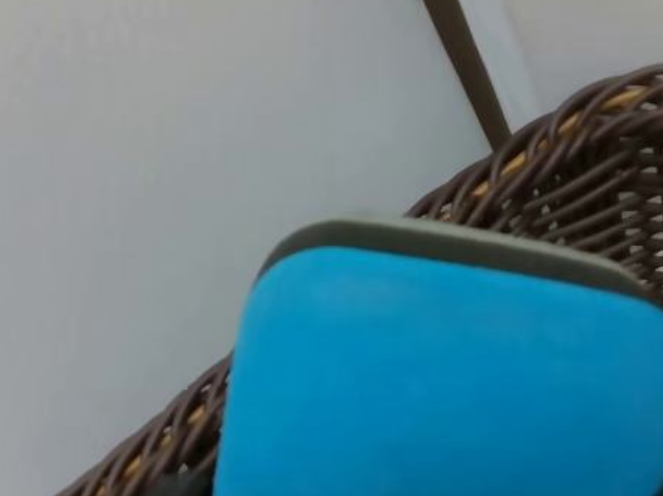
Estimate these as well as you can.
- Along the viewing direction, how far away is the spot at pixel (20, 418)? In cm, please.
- Depth: 27.1cm.
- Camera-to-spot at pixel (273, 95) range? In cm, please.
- The spot at pixel (273, 95) sits about 24.2cm away.
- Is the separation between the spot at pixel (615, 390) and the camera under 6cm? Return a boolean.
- false
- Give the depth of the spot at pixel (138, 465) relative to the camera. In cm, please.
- I'd estimate 23.2cm.
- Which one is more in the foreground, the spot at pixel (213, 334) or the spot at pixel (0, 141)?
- the spot at pixel (0, 141)
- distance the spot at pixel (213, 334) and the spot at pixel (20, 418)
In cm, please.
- About 6.0cm, straight-line.
